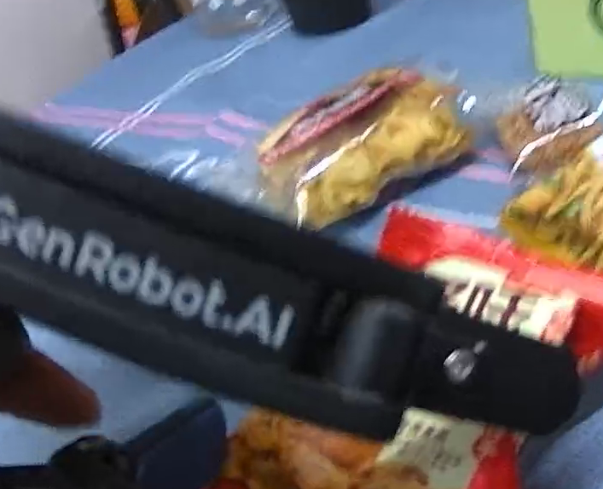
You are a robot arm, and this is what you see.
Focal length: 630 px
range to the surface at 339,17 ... 46 centimeters.
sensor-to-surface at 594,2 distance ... 28 centimeters.
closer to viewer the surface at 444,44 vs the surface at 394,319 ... The surface at 394,319.
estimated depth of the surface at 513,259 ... 15 centimeters.
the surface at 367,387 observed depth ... 8 centimeters.
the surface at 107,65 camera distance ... 59 centimeters.
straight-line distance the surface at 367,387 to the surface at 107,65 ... 58 centimeters.
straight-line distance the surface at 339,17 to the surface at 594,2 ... 22 centimeters.
